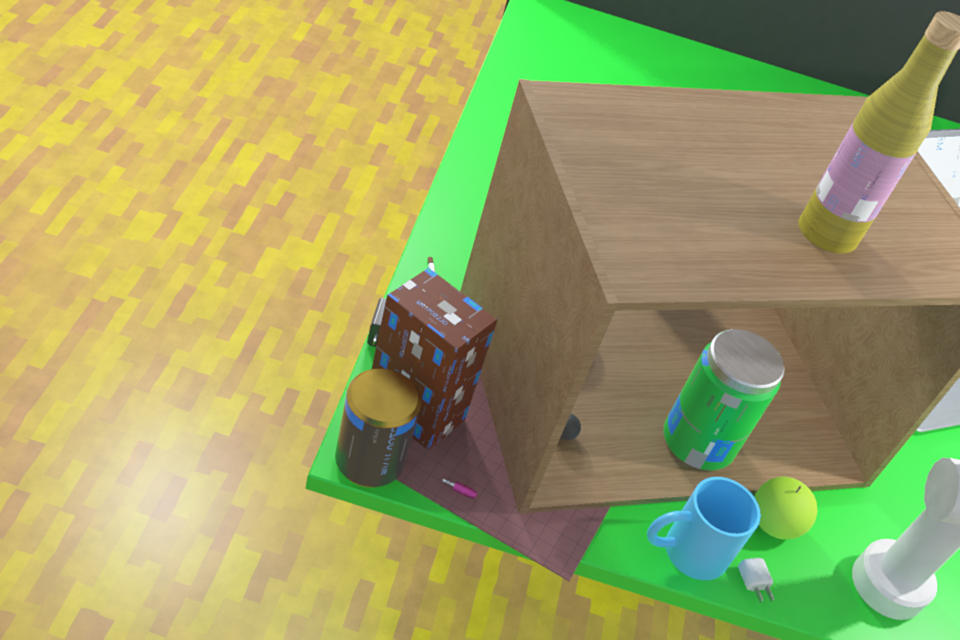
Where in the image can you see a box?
(435,349)

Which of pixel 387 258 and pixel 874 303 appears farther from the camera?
pixel 387 258

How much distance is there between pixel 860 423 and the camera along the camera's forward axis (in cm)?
125.2

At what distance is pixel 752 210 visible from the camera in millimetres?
1028

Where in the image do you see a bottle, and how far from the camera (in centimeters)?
(880, 144), 92.3 centimeters

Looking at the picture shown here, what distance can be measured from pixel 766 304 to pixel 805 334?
43.7cm

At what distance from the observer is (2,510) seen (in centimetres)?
200.9

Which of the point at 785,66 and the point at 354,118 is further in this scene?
the point at 354,118

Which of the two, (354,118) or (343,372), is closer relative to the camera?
(343,372)

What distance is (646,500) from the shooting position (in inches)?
45.81

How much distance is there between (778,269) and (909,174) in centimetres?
26.0

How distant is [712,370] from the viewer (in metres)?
1.119

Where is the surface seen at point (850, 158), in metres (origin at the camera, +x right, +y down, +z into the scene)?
(0.327, -0.143, 0.949)

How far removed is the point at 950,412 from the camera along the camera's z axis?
1354 mm

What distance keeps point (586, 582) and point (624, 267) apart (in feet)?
4.473

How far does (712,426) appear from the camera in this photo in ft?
3.766

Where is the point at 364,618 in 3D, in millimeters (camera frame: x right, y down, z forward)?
(-216, 559, 2012)

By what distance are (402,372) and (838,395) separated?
1.775 feet

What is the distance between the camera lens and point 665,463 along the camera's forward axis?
1201 mm
